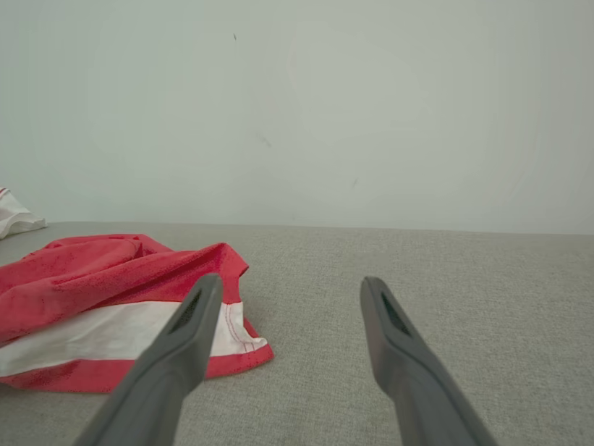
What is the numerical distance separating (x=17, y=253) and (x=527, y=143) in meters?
0.713

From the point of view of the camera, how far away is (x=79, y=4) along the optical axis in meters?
0.608

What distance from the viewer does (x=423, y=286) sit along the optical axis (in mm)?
303

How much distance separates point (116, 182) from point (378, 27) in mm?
591

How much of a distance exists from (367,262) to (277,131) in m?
0.337

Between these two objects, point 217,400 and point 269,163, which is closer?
point 217,400

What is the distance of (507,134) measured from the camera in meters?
0.508

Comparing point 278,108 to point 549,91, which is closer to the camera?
point 549,91

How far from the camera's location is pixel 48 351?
215 millimetres

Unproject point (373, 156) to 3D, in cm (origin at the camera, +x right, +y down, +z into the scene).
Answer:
(12.2, -10.7, 57.7)

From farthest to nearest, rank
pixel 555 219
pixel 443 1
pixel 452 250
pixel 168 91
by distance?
pixel 168 91
pixel 555 219
pixel 443 1
pixel 452 250

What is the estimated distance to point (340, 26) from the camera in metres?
0.511

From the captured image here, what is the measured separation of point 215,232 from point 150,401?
0.396 m

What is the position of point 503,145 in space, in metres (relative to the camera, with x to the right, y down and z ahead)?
(0.297, -0.112, 0.516)

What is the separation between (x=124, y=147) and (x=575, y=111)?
0.755 m

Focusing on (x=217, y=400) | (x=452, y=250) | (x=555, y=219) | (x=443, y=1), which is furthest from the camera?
(x=555, y=219)

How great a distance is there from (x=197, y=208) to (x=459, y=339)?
58.3cm

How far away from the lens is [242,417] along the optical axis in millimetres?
204

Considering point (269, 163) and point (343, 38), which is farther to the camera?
point (269, 163)

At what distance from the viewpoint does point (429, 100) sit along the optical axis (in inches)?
20.41

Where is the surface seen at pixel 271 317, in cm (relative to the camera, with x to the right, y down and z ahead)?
(-2.0, 7.5, 27.8)

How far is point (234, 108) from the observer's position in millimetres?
609

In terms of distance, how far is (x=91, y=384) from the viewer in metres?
0.227
